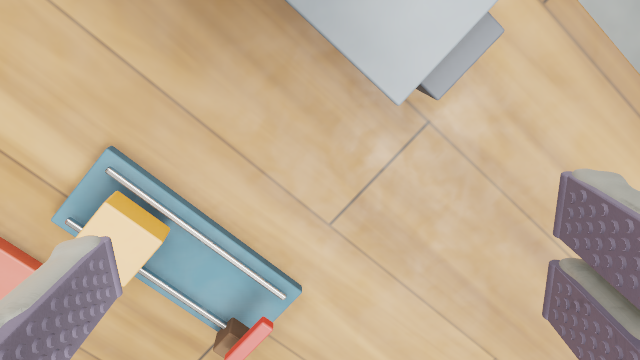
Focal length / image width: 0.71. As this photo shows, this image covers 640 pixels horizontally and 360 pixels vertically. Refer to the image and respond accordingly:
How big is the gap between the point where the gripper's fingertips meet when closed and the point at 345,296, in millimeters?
305

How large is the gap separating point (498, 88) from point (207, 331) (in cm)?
33.0

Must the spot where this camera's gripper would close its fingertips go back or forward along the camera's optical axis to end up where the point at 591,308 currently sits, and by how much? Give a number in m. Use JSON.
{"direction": "back", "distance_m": 0.019}

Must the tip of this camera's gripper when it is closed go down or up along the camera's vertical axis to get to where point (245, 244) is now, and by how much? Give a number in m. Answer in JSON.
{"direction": "down", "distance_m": 0.034}

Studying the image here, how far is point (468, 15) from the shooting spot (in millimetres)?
276

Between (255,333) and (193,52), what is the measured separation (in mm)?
222

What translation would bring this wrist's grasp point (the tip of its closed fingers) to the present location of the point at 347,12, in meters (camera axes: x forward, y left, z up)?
(0.143, -0.013, 0.120)

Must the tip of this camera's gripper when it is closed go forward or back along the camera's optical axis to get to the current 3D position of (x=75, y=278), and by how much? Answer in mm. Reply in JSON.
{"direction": "back", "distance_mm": 20}

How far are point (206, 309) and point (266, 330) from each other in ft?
0.22

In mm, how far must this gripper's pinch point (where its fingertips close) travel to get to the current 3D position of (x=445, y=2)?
204

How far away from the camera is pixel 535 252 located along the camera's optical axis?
418 millimetres

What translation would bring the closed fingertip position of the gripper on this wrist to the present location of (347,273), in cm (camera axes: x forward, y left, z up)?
(28.5, -2.1, -6.3)

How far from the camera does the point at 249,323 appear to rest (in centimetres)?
41.1

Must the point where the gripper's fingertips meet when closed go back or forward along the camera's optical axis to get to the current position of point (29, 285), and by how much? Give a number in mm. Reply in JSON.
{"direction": "back", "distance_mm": 26}

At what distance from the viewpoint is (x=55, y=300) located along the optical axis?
0.10 m

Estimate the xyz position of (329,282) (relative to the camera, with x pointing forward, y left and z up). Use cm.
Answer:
(41.6, -0.9, -9.2)

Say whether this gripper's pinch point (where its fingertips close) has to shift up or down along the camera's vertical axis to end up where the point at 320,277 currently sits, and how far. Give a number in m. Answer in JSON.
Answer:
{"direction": "down", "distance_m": 0.066}

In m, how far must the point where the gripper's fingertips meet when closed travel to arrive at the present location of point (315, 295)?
0.30

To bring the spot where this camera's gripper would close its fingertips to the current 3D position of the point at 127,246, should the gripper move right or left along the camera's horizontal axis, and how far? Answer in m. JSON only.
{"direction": "left", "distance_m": 0.144}

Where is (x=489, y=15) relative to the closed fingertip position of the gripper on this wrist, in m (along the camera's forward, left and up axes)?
(0.158, -0.102, 0.123)
